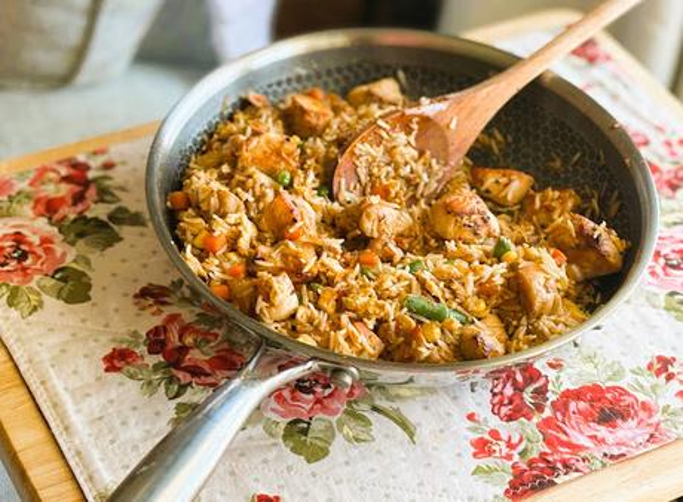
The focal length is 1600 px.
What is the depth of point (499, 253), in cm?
81.4
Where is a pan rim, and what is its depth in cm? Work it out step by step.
Position in the image: (409, 42)
Edges: (150, 149), (654, 225)
Size in pixels = √((654 - 150)² + (225 - 149)²) = 510 px
Actual size ≈ 27.5 cm
Depth = focal length × actual size / size in pixels = 1600 × 27.5 / 510 = 86.3 cm
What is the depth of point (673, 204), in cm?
90.3
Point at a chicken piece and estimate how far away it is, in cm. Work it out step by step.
Position in the image: (588, 247)
Edges: (554, 226), (619, 269)
Size in pixels = √((619 - 554)² + (269 - 226)²) = 78 px
Actual size ≈ 4.0 cm
Depth = focal length × actual size / size in pixels = 1600 × 4.0 / 78 = 82.1 cm
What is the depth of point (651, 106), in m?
0.975
